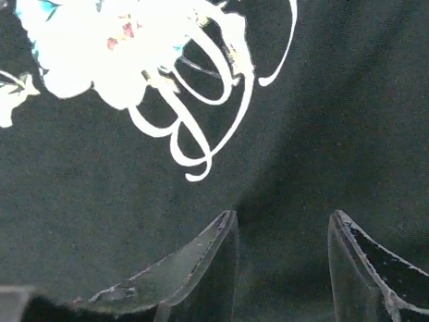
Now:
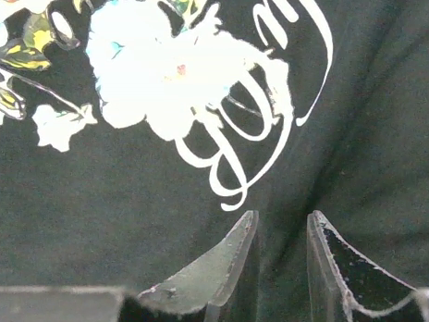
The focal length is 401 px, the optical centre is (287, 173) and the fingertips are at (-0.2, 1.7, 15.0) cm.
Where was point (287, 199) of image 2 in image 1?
[259, 166]
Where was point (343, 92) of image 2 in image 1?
[316, 49]
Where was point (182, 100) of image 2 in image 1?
[132, 64]
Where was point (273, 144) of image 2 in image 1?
[235, 108]
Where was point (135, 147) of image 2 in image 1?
[85, 119]
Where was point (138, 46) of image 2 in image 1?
[75, 5]
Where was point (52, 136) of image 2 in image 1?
out of view
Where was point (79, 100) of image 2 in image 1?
[16, 69]
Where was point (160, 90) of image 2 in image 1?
[106, 53]
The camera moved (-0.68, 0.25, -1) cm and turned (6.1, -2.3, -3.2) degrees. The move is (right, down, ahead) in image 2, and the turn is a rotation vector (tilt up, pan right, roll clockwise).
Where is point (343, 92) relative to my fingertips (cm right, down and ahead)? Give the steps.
In image 1: (316, 49)
Lens distortion: small
With the camera's turn undone = (316, 49) rotated by (-6.1, 2.3, 3.2) degrees = (337, 96)
Shift in x = 337 - 343 = -6 px, too small to triangulate
Depth ≈ 14.4 cm
Right of the camera = (x - centre x) × depth / focal length = (343 - 287) × 14.4 / 401 = 2.0 cm
Down from the camera = (y - centre y) × depth / focal length = (92 - 173) × 14.4 / 401 = -2.9 cm
Offset = (right, down, depth) - fingertips = (2.0, -2.9, 14.4) - (-0.2, 1.7, 15.0) = (2.2, -4.6, -0.6) cm
If I closed now, would that point be between the fingertips? no
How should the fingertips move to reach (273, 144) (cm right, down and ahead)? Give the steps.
In image 1: (235, 108)
Lens distortion: small
With the camera's turn undone = (235, 108) rotated by (-6.1, 2.3, 3.2) degrees = (254, 149)
Shift in x = 254 - 273 = -19 px
Pixels from centre = 254 - 287 = -33 px
Depth = (focal length × move right - pixels from centre × move ahead) / shift = (401 × (-0.68) - (-33) × (-1)) / (-19) = (-272.68 - 33) / (-19) = -305.68 / (-19) = 16.1 cm
Right of the camera = (x - centre x) × depth / focal length = (273 - 287) × 16.1 / 401 = -0.6 cm
Down from the camera = (y - centre y) × depth / focal length = (144 - 173) × 16.1 / 401 = -1.2 cm
Offset = (right, down, depth) - fingertips = (-0.6, -1.2, 16.1) - (-0.2, 1.7, 15.0) = (-0.4, -2.9, 1.1) cm
If I closed now, would that point be between the fingertips? no
